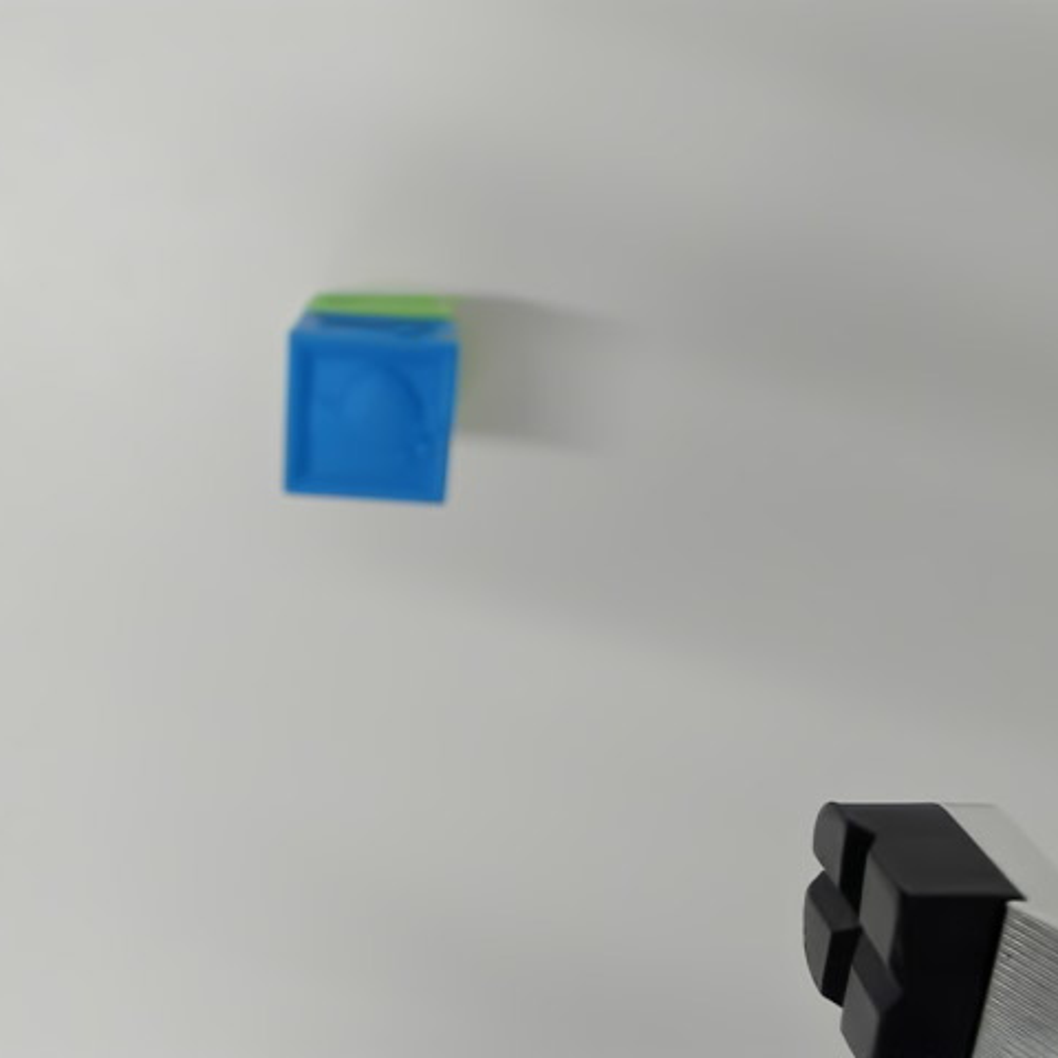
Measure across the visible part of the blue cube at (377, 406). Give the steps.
True span ≈ 5.2 cm
Edges: (289, 402), (452, 410)
Span in pixels = √((452 − 289)² + (410 − 402)²) = 163 px
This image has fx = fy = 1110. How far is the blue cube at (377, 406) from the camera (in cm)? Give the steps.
Depth = focal length × true span ÷ span in pixels = 1110 × 5.2 ÷ 163 = 35.4 cm
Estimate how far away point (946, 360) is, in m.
0.45
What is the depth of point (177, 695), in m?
0.50
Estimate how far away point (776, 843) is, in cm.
51.6
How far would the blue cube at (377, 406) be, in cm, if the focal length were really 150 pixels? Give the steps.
Depth = focal length × true span ÷ span in pixels = 150 × 5.2 ÷ 163 = 4.8 cm
